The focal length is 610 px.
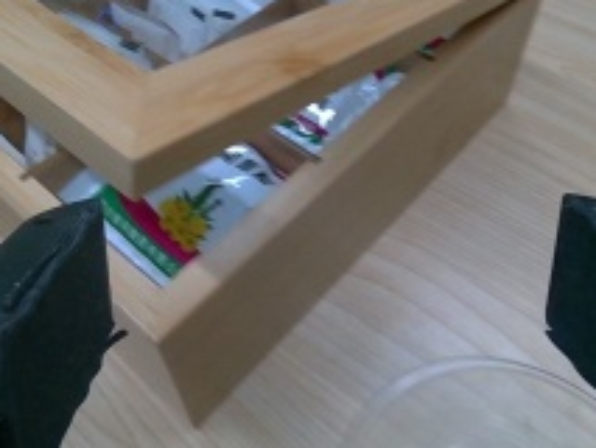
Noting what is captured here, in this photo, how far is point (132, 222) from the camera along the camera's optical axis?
0.21m

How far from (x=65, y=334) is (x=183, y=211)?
0.13m

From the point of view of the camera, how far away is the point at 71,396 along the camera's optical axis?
7.9 cm

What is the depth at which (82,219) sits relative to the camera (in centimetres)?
8.6

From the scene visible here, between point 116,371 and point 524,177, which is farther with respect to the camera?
point 524,177

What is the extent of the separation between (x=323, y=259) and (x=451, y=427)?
0.252 ft

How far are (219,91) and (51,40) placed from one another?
0.05m

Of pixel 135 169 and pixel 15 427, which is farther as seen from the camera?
pixel 135 169

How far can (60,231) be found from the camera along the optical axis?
0.272ft

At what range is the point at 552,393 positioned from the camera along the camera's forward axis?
0.23 meters

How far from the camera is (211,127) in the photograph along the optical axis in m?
0.14

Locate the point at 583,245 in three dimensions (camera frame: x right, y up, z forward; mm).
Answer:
(41, -3, 89)

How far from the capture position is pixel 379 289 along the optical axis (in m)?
0.26

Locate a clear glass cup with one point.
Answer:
[507,446]

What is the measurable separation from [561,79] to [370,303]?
0.18m

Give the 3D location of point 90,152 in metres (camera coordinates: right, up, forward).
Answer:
(-0.048, 0.017, 0.140)

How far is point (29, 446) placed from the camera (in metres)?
0.07

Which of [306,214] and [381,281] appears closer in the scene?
[306,214]
